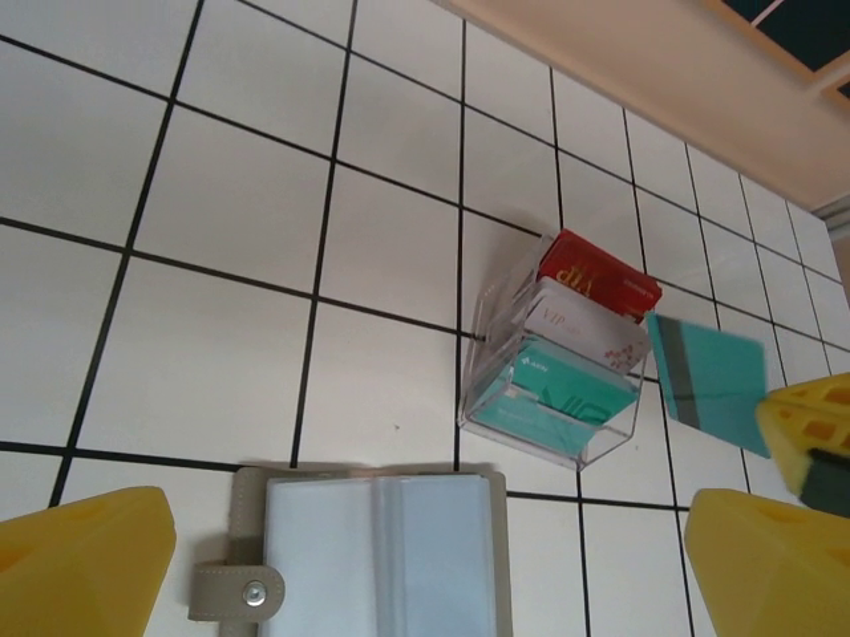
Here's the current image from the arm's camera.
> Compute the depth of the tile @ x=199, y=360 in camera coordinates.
Roughly 26.5 cm from the viewpoint.
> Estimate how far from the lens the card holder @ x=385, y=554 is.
The camera is 27.2 cm from the card holder @ x=385, y=554.
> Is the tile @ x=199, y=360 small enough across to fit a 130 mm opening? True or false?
True.
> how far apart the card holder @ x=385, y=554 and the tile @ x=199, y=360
Straight line: 13.8 cm.
